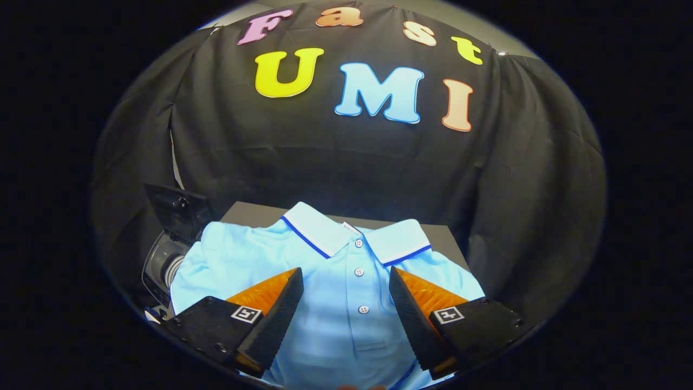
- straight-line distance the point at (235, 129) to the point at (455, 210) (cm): 120.9
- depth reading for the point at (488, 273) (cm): 54.0
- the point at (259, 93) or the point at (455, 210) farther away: point at (455, 210)
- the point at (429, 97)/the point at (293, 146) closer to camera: point at (429, 97)
